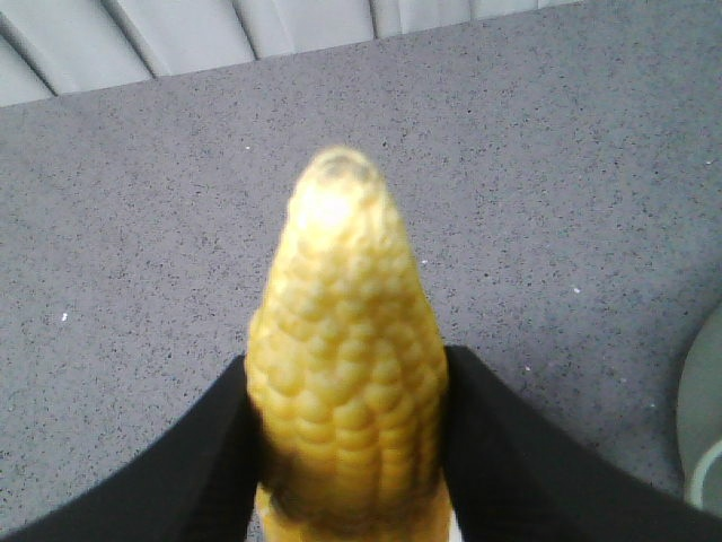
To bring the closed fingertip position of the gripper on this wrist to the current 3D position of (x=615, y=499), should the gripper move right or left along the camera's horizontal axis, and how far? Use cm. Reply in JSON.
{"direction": "right", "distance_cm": 3.1}

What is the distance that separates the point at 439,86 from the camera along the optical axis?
0.531m

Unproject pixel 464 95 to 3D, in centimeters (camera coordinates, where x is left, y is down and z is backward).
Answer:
(-10.9, -14.1, -52.0)

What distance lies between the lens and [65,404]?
0.461 meters

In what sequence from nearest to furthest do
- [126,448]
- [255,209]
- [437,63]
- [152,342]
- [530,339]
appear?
[530,339] → [126,448] → [152,342] → [255,209] → [437,63]

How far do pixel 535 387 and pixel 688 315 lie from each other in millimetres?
116

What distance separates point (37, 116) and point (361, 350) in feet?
2.203

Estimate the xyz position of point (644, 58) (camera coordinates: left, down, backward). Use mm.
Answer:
(-262, -166, -495)

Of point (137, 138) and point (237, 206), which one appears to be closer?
point (237, 206)

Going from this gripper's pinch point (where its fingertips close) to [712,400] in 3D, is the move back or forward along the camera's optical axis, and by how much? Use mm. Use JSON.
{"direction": "forward", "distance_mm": 162}

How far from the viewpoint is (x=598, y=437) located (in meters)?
0.364

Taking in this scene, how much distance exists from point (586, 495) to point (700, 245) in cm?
41.1

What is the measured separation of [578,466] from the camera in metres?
0.074

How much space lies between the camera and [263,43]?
0.592 metres

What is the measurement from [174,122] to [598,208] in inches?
16.39

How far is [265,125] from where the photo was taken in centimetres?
55.6

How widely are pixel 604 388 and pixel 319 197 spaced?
356mm

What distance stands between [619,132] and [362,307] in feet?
1.478

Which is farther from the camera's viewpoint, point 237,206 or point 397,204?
point 237,206

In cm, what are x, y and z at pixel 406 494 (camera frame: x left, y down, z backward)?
(-1.1, 4.5, -10.3)

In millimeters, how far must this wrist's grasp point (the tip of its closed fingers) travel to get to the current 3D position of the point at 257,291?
358

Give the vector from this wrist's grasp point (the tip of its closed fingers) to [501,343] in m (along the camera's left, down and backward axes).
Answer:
(-0.112, 0.040, -0.285)

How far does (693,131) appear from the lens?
1.479 ft

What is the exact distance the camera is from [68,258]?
533 mm

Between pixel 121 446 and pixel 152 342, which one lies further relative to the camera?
pixel 152 342

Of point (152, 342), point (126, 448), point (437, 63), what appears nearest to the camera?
point (126, 448)

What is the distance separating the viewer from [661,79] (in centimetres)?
48.1
